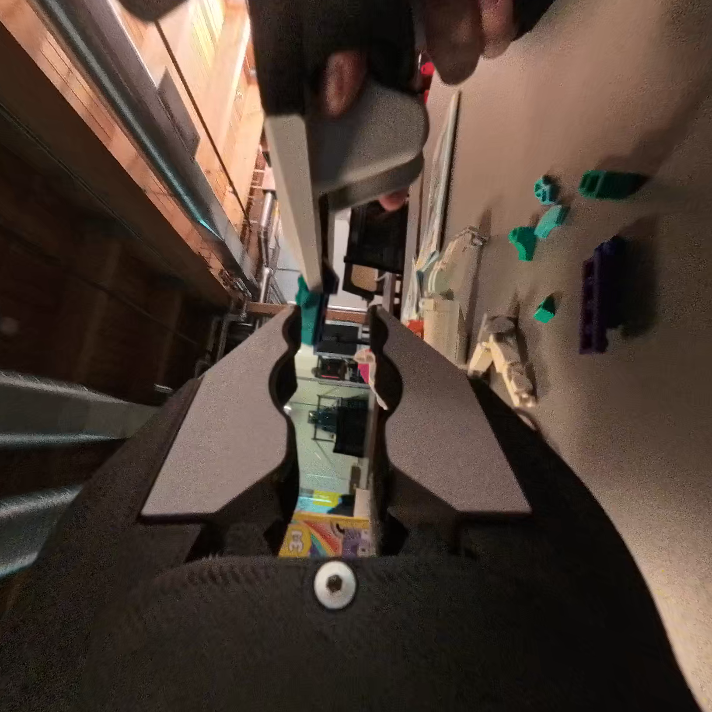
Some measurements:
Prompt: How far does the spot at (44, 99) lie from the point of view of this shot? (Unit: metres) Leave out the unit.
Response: 2.040

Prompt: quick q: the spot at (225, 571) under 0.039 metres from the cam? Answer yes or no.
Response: no

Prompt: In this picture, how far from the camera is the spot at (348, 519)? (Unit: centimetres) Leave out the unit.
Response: 39.3

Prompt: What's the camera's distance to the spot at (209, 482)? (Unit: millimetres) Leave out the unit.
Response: 68

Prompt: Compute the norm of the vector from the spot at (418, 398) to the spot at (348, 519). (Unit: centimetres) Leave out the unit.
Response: 34.8

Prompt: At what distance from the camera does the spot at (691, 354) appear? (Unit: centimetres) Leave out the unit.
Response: 9.1

